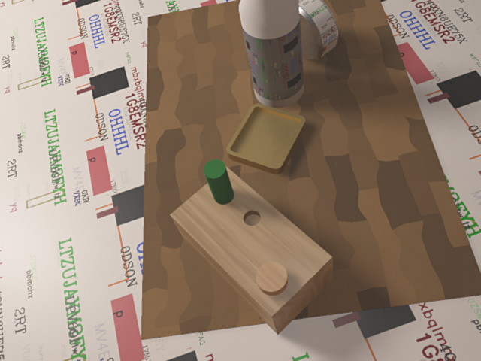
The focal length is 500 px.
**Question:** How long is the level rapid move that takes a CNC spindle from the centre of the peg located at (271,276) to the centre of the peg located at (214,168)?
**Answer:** approx. 10.8 cm

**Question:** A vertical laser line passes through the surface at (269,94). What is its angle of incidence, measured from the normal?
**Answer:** approx. 90°

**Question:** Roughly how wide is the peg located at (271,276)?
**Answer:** approx. 2.9 cm

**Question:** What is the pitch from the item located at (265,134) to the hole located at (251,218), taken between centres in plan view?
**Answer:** approx. 14.0 cm

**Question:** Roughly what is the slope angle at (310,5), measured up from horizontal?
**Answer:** approx. 12°

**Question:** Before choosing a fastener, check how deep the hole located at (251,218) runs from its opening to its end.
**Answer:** approx. 0.9 cm

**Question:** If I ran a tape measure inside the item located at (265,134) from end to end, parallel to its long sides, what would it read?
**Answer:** approx. 7.5 cm

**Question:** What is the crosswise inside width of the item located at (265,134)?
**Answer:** approx. 6.5 cm

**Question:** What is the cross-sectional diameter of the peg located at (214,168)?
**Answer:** approx. 2.2 cm

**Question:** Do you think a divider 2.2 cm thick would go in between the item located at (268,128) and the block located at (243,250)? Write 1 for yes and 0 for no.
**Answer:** 1

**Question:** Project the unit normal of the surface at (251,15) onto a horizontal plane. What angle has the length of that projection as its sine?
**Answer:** approx. 63°

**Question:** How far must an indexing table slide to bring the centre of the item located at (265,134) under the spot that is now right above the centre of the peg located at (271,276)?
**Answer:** approx. 20.7 cm

